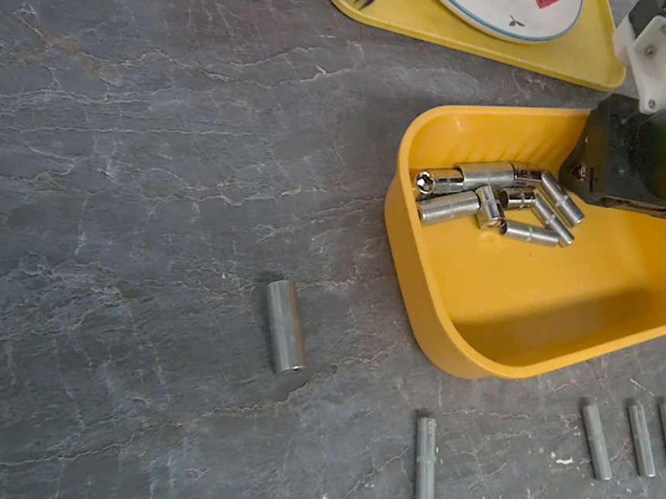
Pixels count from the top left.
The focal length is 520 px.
more distant of the surface at column 537, row 303 / the surface at column 88, row 309 = surface at column 537, row 303
the surface at column 94, row 186 depth estimate (cm) = 32.3
less depth (the surface at column 581, row 465 vs the surface at column 647, row 298) = surface at column 581, row 465
dist the surface at column 88, row 309 to the surface at column 94, row 186 (cm) = 6.4
spatial distance the surface at column 578, row 8 to the surface at column 537, row 303 (cm) = 29.7
depth of the surface at column 148, row 168 (cm) = 33.4
distance the surface at column 581, row 465 to the surface at column 647, row 298 (cm) = 14.1
